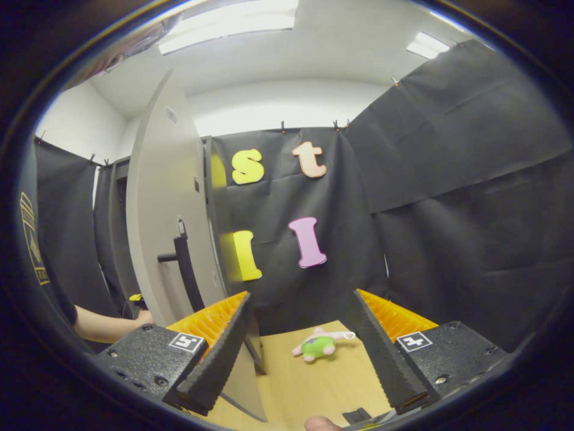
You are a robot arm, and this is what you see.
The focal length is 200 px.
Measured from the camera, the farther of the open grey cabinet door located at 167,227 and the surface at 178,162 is the surface at 178,162.
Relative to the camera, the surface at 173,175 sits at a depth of 251 millimetres.
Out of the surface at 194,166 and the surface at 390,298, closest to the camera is the surface at 194,166.
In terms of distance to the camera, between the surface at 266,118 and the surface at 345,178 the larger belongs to the surface at 266,118.
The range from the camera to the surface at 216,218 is 438 millimetres.
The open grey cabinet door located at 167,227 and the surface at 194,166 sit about 220 millimetres from each other.
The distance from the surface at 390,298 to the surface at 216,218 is 1041 millimetres.
